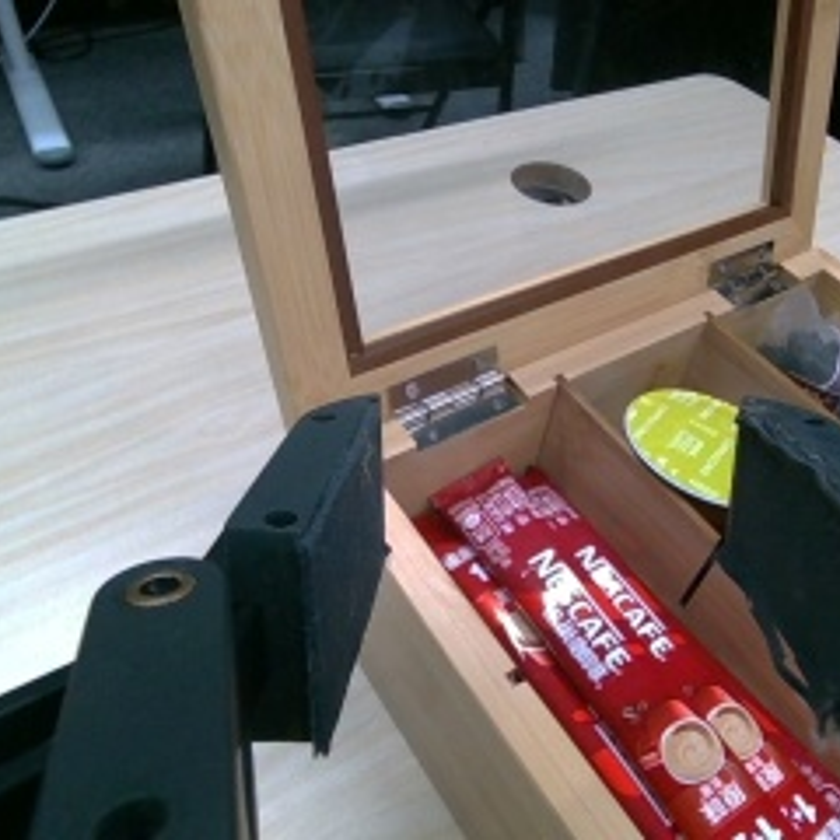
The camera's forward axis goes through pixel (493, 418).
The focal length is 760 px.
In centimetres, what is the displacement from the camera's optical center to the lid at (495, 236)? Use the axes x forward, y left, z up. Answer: (22.7, -0.1, 5.5)
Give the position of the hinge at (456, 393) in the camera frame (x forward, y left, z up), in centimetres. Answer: (22.5, 1.1, 0.7)
